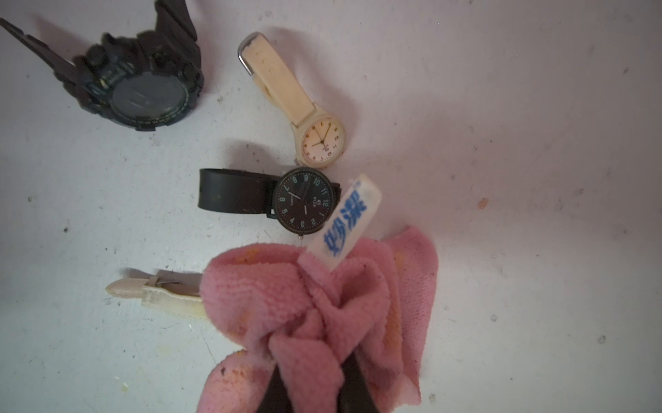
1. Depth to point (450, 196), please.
15.6 cm
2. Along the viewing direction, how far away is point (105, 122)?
15.3 cm
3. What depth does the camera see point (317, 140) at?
13.4 cm
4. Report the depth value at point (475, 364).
16.6 cm
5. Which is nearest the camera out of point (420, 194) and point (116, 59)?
point (116, 59)
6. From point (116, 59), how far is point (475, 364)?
26.9 cm
